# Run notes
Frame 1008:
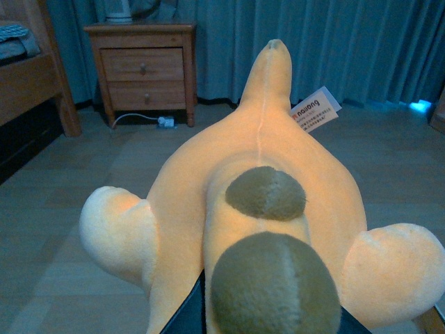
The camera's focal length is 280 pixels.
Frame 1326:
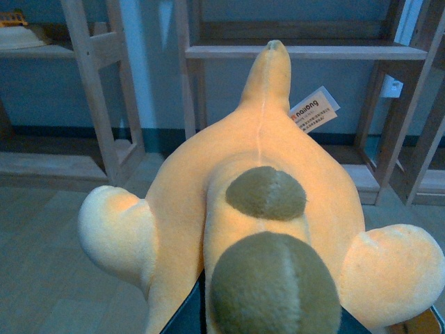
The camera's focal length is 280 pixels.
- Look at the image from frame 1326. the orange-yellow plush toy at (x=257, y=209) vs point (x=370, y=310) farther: point (x=370, y=310)
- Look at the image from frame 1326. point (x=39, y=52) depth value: 32.3 inches
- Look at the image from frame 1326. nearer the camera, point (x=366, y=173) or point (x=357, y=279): point (x=357, y=279)
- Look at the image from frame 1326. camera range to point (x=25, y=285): 27.4 inches
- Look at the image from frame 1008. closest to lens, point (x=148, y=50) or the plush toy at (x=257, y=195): the plush toy at (x=257, y=195)
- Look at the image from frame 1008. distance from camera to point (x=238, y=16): 56.8 inches
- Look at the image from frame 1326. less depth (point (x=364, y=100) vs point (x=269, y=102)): point (x=269, y=102)
